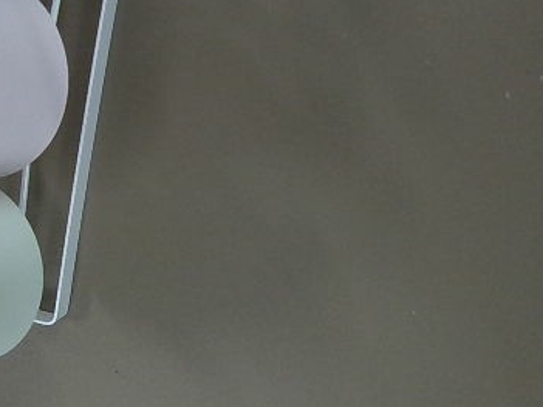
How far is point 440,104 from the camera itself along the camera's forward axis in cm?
32.9

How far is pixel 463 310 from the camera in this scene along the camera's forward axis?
338 millimetres

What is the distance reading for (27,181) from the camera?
1.167 ft

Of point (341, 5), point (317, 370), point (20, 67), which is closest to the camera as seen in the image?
point (20, 67)

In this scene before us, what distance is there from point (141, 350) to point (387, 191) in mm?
148

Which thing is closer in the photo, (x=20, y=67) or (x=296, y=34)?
(x=20, y=67)

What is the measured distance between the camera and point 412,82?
0.329 meters

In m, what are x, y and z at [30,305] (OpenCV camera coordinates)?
(-0.091, 0.038, 0.268)

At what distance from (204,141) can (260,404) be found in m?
0.134

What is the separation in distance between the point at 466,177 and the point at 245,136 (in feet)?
0.339

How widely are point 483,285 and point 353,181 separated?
7.7cm

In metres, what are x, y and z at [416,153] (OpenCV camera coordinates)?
(0.066, -0.022, 0.333)

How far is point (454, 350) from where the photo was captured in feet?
1.119

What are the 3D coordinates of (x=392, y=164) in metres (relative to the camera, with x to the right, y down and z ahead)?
(0.055, -0.018, 0.335)

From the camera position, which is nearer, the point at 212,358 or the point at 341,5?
the point at 341,5

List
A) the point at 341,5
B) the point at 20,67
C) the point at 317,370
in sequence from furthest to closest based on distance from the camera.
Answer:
the point at 317,370, the point at 341,5, the point at 20,67

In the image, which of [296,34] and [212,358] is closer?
[296,34]

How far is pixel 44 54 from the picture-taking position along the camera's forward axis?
0.826 ft

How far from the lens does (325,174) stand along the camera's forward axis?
1.114ft

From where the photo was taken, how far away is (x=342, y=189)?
339mm

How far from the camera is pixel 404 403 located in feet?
1.141

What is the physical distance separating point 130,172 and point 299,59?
0.320 feet

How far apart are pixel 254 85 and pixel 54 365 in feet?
0.586
